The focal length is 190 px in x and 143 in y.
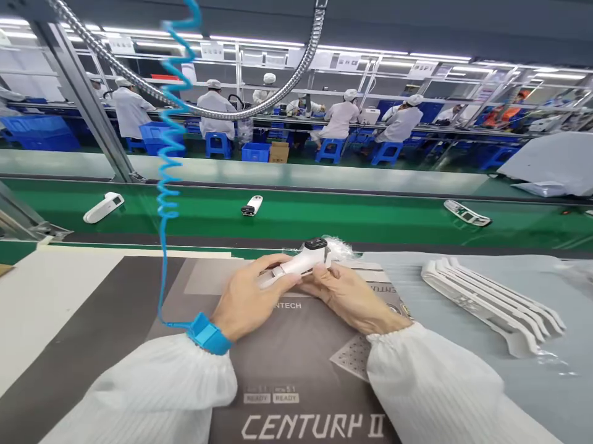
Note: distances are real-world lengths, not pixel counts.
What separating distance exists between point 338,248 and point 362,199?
1.193 feet

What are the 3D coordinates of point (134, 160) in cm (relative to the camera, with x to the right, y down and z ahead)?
(-253.0, -129.4, 265.0)

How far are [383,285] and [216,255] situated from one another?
1.039 ft

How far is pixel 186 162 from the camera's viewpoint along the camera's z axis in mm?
3067

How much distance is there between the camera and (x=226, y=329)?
0.193 m

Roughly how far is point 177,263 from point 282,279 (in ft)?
0.698

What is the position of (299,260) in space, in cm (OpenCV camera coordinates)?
(0.3, 7.6, 28.8)

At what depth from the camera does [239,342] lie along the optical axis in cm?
24.8

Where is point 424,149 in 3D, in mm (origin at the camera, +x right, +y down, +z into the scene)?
(3278, -2509, 5537)

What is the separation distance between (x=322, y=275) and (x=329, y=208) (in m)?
0.423

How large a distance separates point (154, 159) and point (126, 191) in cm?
297.5

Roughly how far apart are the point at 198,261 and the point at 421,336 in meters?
0.341

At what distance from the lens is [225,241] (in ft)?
1.357

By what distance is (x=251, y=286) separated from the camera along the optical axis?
23.4 cm

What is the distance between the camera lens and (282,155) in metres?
3.032

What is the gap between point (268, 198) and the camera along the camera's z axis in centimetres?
61.6

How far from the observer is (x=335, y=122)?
10.403 ft

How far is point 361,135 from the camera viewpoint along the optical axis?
461.7 cm
